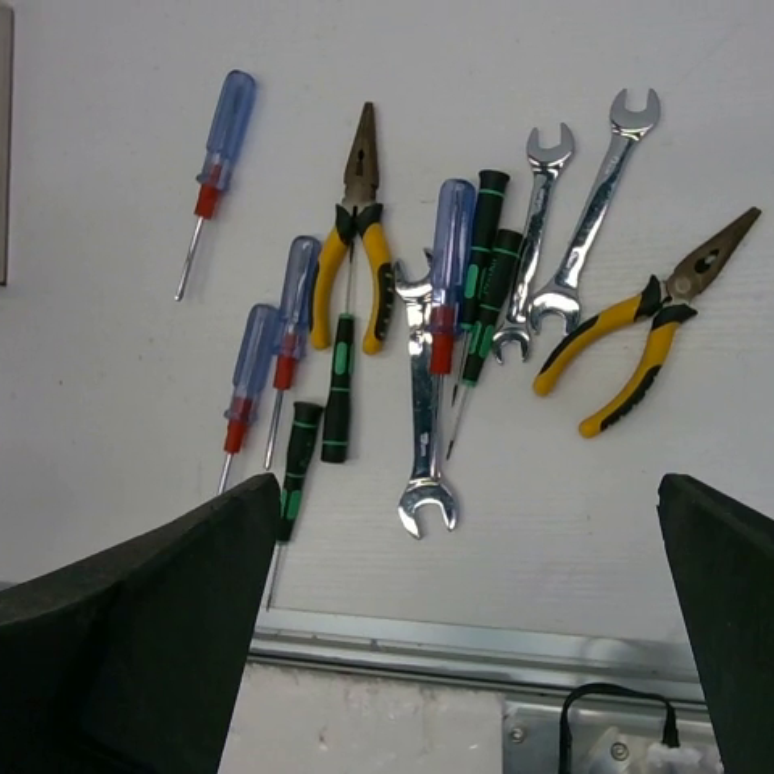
Is the wrench seen at (420, 405) down or up from the lone blue-and-red screwdriver seen at (218, 170) as it appears in the image?
Down.
Locate the wrench seen at (420, 405) first; is the lone blue-and-red screwdriver seen at (218, 170) on its left or right side in the image?
Left.
